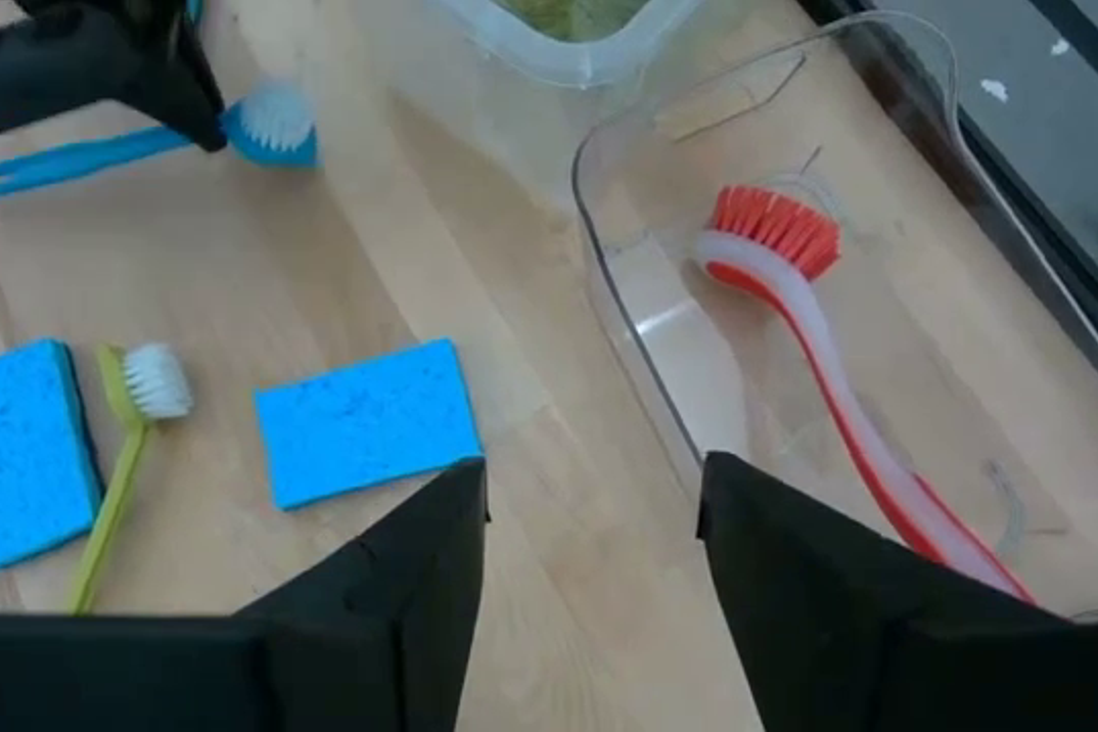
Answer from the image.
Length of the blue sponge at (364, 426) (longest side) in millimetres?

103 millimetres

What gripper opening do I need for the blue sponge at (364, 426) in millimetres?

59 millimetres

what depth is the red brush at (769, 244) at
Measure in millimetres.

312 millimetres

